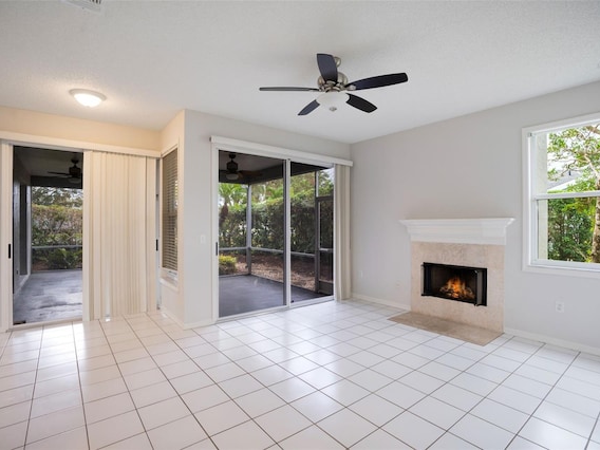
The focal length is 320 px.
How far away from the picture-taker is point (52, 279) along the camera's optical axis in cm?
765

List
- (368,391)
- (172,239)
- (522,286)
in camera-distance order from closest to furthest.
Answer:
(368,391) → (522,286) → (172,239)

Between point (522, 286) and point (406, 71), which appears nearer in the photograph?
point (406, 71)

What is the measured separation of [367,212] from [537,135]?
2.53 metres

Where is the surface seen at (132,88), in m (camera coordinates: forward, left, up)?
(3.37, 1.77, 1.45)

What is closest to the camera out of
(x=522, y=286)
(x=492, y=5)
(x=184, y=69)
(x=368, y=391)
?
(x=492, y=5)

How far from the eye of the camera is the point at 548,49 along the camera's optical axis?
2.58 meters

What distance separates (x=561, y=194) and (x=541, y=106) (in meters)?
1.02

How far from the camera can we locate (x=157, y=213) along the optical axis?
4.97 meters

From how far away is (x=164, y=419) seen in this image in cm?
214

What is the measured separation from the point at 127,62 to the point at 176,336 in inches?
114

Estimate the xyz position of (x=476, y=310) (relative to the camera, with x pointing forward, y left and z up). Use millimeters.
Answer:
(4070, -2285, -1098)

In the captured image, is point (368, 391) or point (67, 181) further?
point (67, 181)

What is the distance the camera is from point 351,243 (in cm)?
570

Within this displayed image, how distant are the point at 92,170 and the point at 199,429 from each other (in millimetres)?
3725

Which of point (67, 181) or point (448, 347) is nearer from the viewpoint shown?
point (448, 347)

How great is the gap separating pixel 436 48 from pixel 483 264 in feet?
8.91

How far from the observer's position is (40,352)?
3266 millimetres

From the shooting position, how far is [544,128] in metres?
3.51

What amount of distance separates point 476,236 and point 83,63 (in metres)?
4.66

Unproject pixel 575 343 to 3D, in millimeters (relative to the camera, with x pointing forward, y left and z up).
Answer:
(3295, -2882, -1245)

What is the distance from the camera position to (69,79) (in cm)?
315

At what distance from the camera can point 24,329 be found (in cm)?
397
